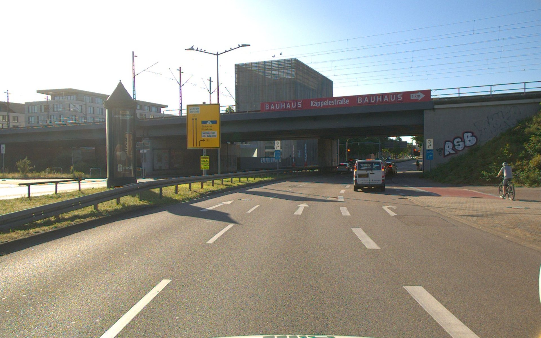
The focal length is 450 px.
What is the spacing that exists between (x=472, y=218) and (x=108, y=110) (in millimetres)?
17978

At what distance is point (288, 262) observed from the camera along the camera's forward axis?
755 centimetres

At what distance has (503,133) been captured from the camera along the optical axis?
3897 cm

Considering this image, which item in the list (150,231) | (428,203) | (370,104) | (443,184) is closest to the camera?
(150,231)

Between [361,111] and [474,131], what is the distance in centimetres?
1044

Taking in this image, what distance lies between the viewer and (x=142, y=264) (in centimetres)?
719

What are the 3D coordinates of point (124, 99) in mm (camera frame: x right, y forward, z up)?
(-7805, 23579, 3304)

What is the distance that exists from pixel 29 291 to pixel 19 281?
0.74 meters

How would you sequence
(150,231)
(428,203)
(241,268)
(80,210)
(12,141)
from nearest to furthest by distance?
(241,268) → (150,231) → (80,210) → (428,203) → (12,141)

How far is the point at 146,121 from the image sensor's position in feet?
195

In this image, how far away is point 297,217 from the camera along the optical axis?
14.8 metres

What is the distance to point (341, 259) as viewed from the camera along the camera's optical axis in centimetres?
796

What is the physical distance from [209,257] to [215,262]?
0.48 m

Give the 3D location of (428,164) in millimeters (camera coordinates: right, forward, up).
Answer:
(14188, 42122, 204)

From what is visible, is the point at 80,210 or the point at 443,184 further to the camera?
the point at 443,184

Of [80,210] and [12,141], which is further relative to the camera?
[12,141]

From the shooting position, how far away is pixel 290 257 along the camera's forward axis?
7927 millimetres

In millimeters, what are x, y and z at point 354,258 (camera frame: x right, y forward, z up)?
(1399, 7964, -1546)

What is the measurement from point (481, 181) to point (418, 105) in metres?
12.0

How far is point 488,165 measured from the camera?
33331mm

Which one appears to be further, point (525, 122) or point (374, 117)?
point (374, 117)

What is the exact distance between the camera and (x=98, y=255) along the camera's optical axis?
788cm

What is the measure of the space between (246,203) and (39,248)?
11446mm
